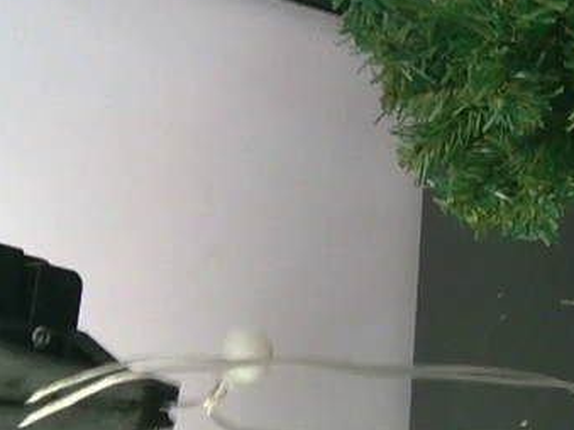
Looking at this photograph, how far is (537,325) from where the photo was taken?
0.61 metres

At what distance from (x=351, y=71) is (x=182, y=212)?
0.33 metres

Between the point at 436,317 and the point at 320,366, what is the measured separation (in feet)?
0.56

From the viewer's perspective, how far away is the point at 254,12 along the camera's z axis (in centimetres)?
97.3

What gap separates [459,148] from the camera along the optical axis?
38.1 cm

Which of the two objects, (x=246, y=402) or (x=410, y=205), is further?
(x=410, y=205)

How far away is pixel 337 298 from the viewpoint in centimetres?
90.5

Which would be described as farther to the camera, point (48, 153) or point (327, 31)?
point (327, 31)

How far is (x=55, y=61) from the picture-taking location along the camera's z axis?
0.88 m

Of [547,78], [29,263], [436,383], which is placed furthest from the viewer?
[436,383]

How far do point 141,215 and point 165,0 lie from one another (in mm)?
298

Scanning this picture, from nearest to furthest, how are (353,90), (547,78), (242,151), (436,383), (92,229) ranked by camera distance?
(547,78)
(436,383)
(92,229)
(242,151)
(353,90)

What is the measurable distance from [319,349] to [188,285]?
0.19m

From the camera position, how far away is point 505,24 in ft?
1.00

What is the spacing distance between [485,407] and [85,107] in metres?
0.60

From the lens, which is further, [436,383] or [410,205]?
[410,205]

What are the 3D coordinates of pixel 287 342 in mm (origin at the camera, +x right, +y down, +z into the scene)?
(1, 169, 872)

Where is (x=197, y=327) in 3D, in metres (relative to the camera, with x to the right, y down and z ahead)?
(-0.111, 0.143, 0.847)

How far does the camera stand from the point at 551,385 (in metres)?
0.57

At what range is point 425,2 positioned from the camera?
0.35 meters

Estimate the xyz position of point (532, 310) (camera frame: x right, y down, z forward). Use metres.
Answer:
(0.239, 0.093, 0.618)

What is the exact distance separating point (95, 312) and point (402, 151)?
53.2 cm

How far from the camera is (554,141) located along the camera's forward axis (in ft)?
1.04
